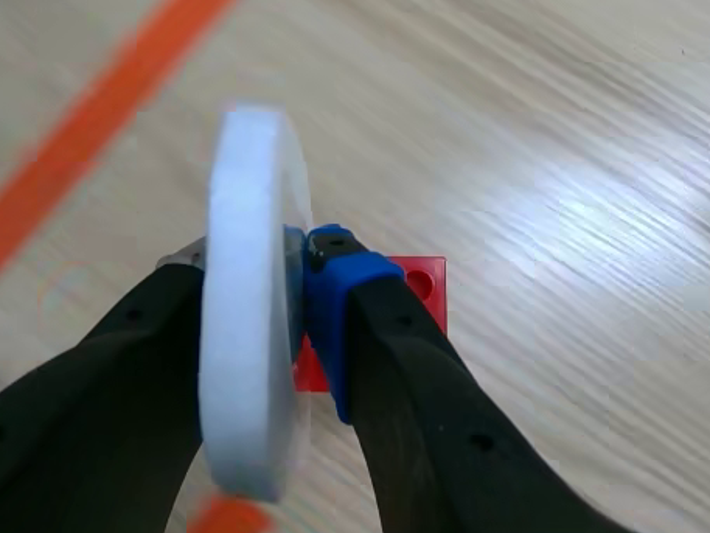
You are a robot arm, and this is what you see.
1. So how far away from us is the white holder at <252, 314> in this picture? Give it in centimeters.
~8.4 centimeters
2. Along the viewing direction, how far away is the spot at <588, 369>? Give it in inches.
~7.4 inches
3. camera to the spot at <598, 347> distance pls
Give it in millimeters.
~190 millimeters
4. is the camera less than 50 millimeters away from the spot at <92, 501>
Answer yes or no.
No
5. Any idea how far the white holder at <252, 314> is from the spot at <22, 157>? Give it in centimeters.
~16.0 centimeters
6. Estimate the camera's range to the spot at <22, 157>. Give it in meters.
~0.203 meters
